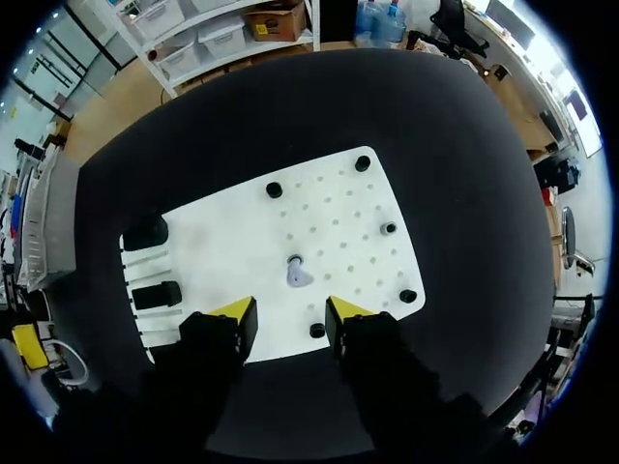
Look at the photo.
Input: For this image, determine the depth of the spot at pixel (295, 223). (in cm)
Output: Roughly 16.8 centimetres.
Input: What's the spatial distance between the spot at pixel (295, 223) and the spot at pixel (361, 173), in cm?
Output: Just about 7.4 centimetres.
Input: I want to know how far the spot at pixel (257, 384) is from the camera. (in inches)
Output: It's roughly 5.9 inches from the lens.
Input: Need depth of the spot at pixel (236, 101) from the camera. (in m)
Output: 0.203 metres.
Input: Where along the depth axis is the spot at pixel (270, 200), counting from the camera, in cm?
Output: It's about 17.3 centimetres away.
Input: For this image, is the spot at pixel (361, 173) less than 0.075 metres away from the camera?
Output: no
